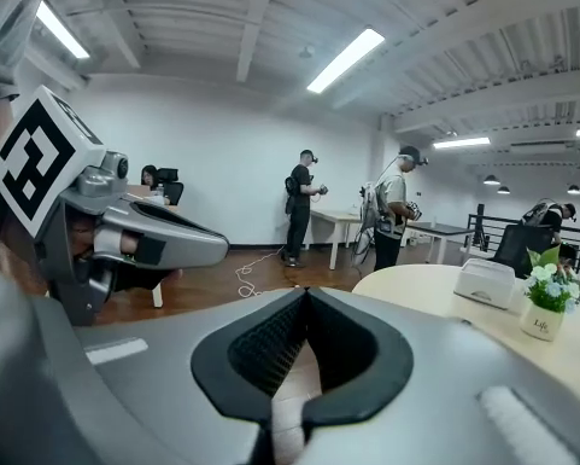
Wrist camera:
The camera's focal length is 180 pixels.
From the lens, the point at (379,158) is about 11.0 feet away.
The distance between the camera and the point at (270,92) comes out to 8.0 feet.
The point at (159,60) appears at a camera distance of 5.7 feet.
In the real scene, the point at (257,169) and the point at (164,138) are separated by 4.9 feet, point to point.
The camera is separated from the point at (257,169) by 9.0 feet.
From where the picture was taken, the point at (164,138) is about 7.2 feet away.
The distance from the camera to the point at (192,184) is 8.2 feet.
